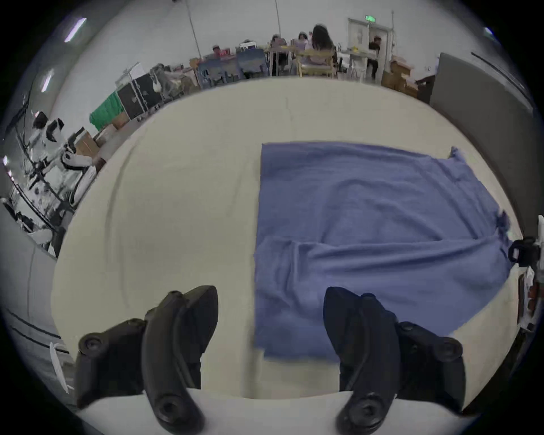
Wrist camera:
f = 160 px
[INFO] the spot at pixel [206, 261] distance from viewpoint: 19.4 cm
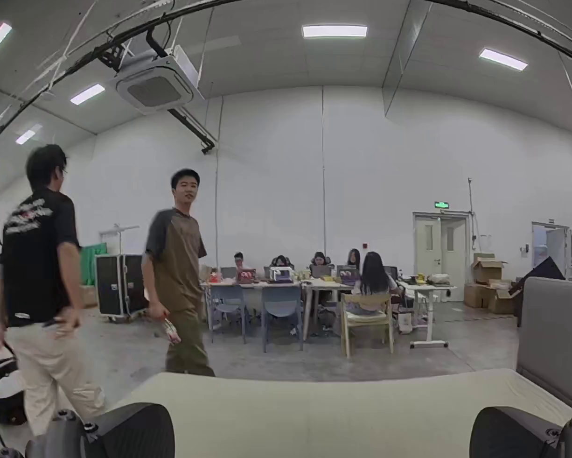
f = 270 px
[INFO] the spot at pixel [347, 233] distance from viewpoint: 596.1 cm
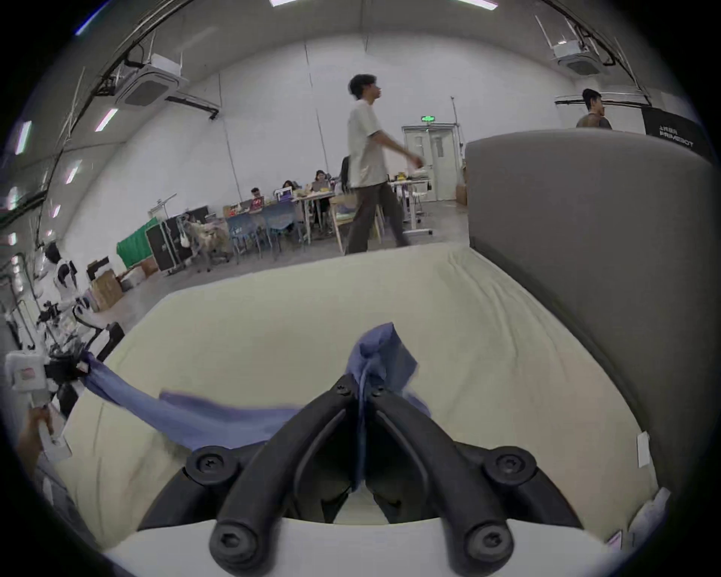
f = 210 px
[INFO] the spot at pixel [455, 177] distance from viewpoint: 528.7 cm
